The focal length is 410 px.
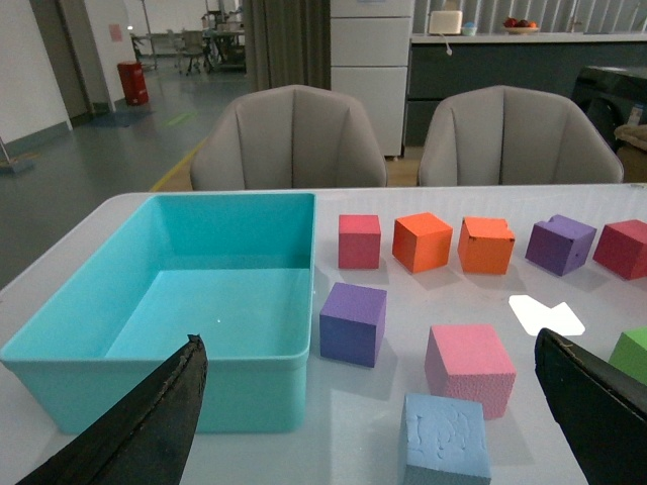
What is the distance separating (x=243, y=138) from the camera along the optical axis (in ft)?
3.37

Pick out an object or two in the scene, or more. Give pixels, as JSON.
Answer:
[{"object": "dark counter", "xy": [484, 67]}]

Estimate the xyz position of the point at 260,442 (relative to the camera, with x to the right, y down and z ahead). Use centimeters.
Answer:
(-5.6, 17.1, 35.4)

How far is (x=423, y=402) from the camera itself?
31.2 cm

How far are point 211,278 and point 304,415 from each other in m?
0.27

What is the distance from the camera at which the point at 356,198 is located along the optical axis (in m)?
0.83

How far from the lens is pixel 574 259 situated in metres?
0.56

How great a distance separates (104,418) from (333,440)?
0.32 metres

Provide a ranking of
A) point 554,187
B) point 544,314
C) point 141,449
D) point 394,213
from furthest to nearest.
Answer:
point 554,187
point 394,213
point 544,314
point 141,449

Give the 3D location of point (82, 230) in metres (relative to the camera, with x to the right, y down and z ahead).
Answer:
(-0.436, -0.032, 0.724)

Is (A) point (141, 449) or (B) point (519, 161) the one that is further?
(B) point (519, 161)

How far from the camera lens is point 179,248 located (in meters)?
0.61

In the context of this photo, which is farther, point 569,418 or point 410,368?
point 410,368

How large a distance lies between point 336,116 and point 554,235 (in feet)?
2.05

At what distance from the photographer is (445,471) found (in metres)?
0.27

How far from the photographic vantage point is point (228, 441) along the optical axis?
0.35 metres

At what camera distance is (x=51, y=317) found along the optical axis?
0.36 m

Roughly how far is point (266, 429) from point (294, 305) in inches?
7.32
